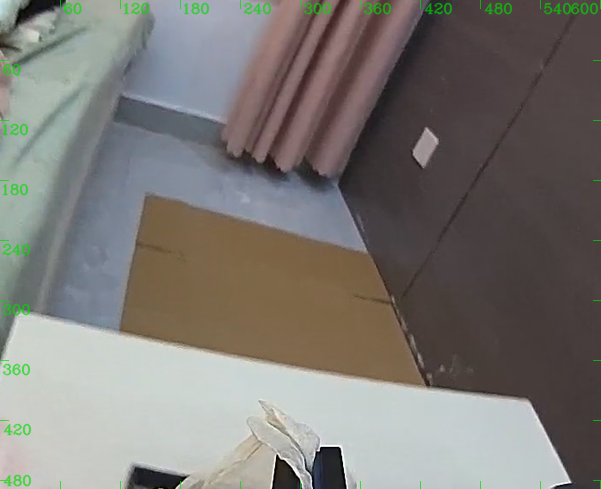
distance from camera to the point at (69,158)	565 millimetres
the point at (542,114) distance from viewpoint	1023 millimetres
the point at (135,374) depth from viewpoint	309 millimetres
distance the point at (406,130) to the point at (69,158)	1170 millimetres
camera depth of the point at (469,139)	1242 millimetres
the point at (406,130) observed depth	1553 millimetres
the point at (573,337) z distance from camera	809 millimetres
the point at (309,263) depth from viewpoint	1397 millimetres
